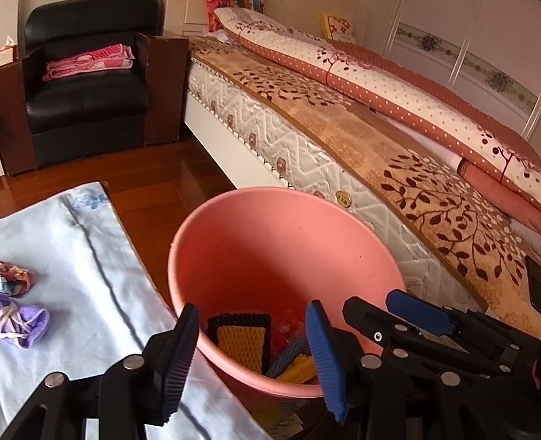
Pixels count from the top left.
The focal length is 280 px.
Is the point at [109, 163] in excess of 150 cm from the lens? Yes or no?

no

I wonder if the point at [270, 421] is further away from the camera than the point at [156, 402]. Yes or no?

yes

Taking depth into account, what's the distance between the point at [327, 5] and the point at [450, 244]?

It comes to 219.0 cm.

The point at [163, 172] is how far from the camera?

I'd say 114.7 cm.

How far is the point at [327, 5] from me, looking through this camera?

171.4 cm.

From the camera, how far is the point at [450, 244]?

About 41.0 cm.

Taking depth into account, what's the distance between the point at [270, 421] and the point at [156, 402]?

My estimate is 36.0 cm.

Depth estimate for the point at [142, 106], please.

Its depth is about 108.1 cm.

